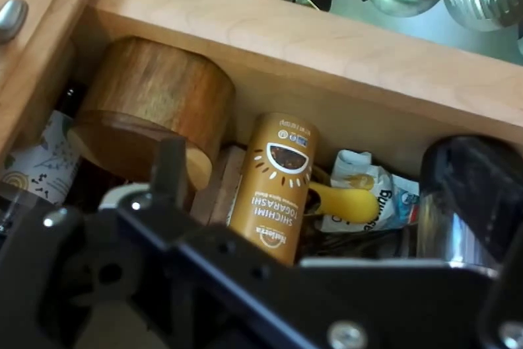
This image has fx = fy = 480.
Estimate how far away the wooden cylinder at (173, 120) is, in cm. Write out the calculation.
Physical span ≈ 8.6 cm
Opposite edges: (88, 90), (221, 137)
Span in the image = √((221 − 88)² + (137 − 90)²) = 141 px
Distance = focal length × physical span ÷ span in the image = 480 × 8.6 ÷ 141 = 29.3 cm
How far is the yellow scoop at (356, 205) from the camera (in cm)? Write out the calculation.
Physical span ≈ 4.5 cm
Opposite edges: (320, 200), (378, 209)
Span in the image = √((378 − 320)² + (209 − 200)²) = 59 px
Distance = focal length × physical span ÷ span in the image = 480 × 4.5 ÷ 59 = 36.6 cm
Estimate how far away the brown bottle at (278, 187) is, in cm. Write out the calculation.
Physical span ≈ 4.5 cm
Opposite edges: (242, 179), (307, 194)
Span in the image = √((307 − 242)² + (194 − 179)²) = 67 px
Distance = focal length × physical span ÷ span in the image = 480 × 4.5 ÷ 67 = 32.2 cm
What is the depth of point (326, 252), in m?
0.433
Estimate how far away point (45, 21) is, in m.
0.248
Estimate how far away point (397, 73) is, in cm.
27.7
